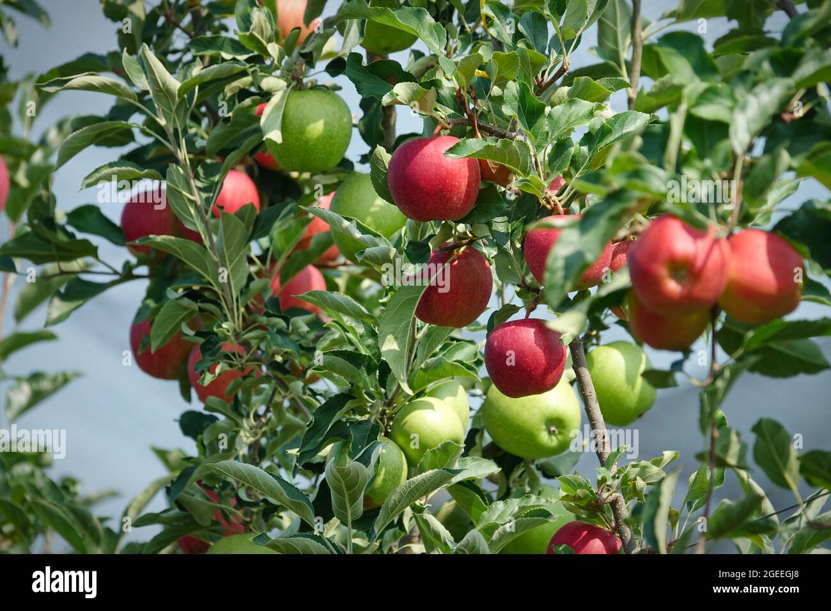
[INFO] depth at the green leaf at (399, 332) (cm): 116.6
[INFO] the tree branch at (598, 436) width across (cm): 1.1
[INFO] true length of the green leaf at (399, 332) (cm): 9.1
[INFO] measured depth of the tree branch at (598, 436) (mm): 1120
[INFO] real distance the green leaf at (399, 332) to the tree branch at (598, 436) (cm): 19.3
